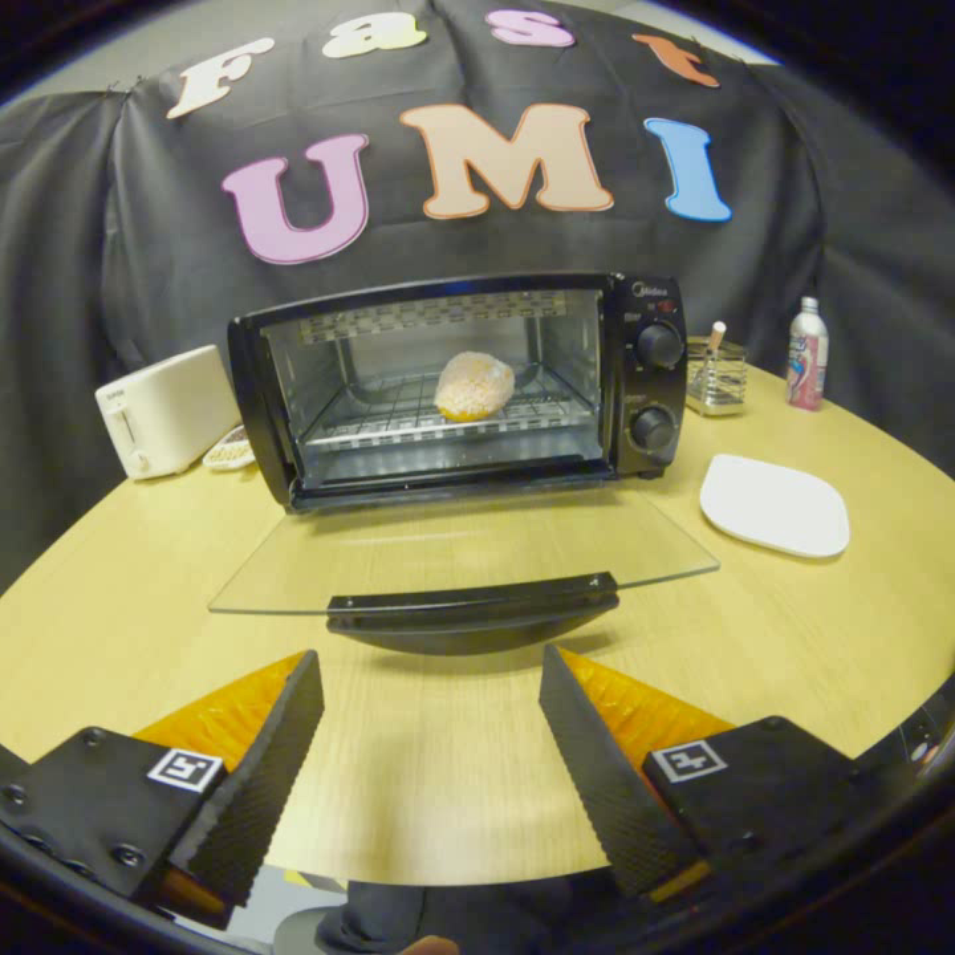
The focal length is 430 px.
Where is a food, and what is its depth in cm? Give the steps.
Location: (475, 385)
Edges: (438, 381), (511, 394)
Size in the image = √((511 − 438)² + (394 − 381)²) = 74 px
True size ≈ 5.8 cm
Distance from the camera = focal length × true size ÷ size in the image = 430 × 5.8 ÷ 74 = 33.7 cm
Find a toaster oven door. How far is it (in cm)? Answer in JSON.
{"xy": [466, 557], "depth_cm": 30.2}
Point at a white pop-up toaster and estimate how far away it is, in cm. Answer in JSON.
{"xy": [163, 409], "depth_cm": 47.9}
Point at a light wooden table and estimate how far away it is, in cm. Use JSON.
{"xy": [425, 781], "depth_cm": 15.5}
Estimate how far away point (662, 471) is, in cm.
35.9
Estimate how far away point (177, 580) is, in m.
0.312
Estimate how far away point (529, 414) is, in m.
0.383
